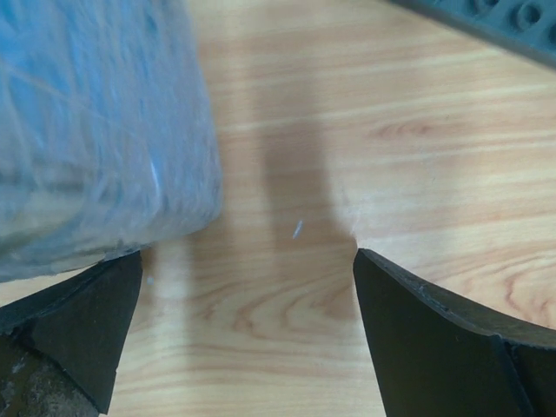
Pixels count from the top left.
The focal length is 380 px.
The spot at pixel (518,187) has a depth from the camera of 15.9 centimeters.
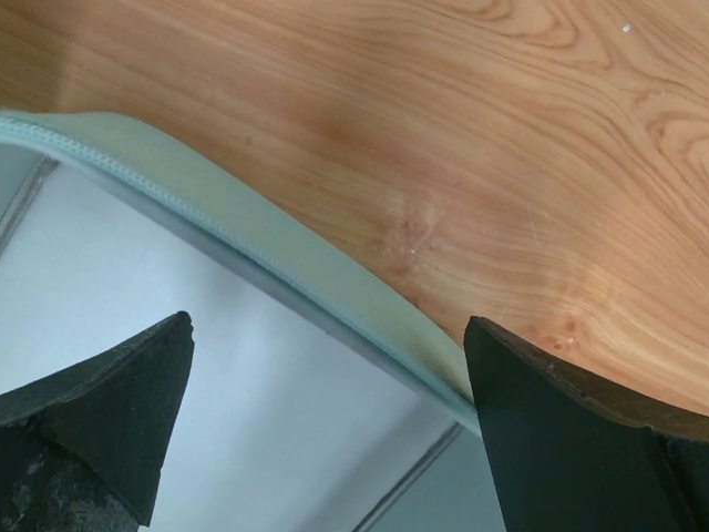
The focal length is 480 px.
The spot at pixel (280,462) has a depth from the camera of 23.0 centimeters.
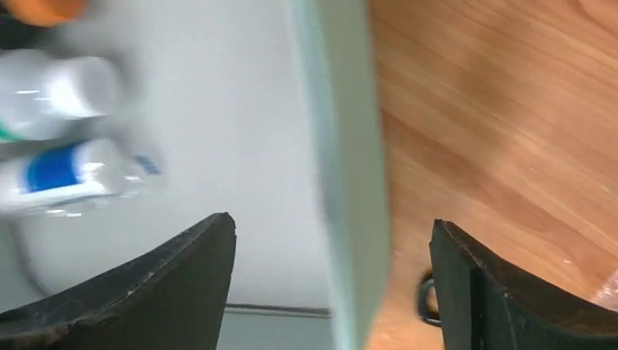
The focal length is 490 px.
The spot at pixel (285,46) has a depth from the camera of 23.0 centimeters.
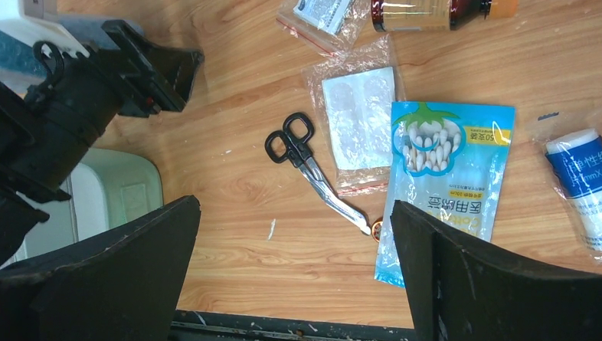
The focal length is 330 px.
The spot at pixel (578,69) has a depth from the camera of 23.0 centimeters.
